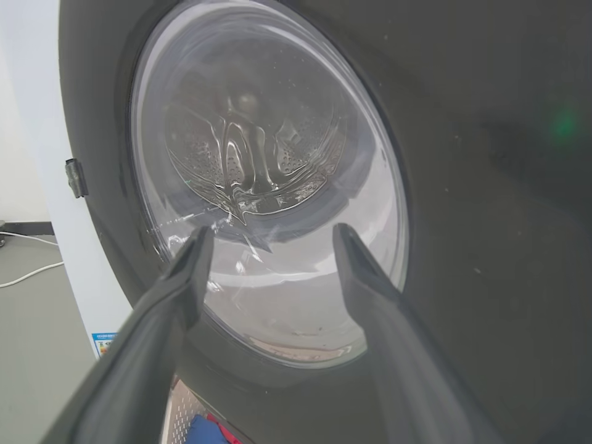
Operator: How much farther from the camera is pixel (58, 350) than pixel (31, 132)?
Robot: 11.6 inches
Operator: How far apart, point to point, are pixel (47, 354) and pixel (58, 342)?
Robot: 1.3 inches
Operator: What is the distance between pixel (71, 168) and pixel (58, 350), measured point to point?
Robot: 20.7 inches
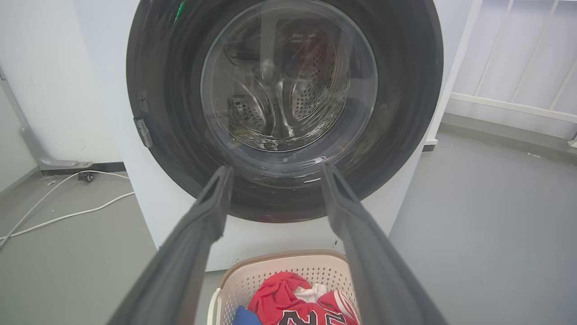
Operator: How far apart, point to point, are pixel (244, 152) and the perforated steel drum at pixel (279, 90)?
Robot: 5.5 inches
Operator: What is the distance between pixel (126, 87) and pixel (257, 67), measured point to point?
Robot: 8.1 inches
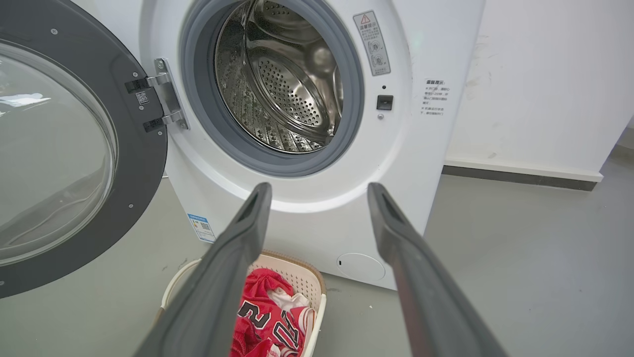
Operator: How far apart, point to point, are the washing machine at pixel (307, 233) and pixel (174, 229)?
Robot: 22.0 inches
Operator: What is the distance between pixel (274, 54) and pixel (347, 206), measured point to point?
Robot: 21.6 inches
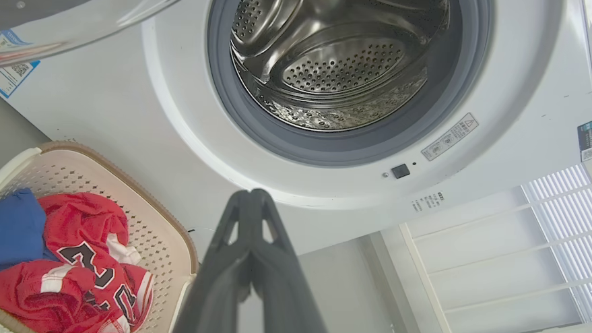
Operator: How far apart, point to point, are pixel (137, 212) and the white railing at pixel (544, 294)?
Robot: 78.7 inches
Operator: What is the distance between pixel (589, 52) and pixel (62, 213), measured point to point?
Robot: 27.3 inches
